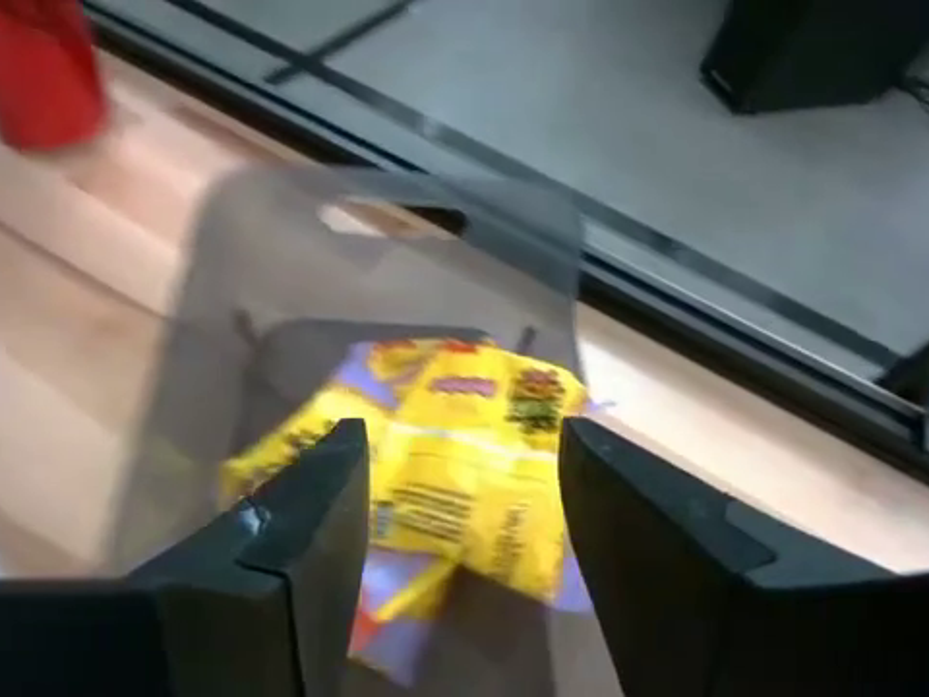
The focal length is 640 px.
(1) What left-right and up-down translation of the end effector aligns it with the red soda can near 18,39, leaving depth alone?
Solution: Left: 19.7 centimeters; up: 8.6 centimeters
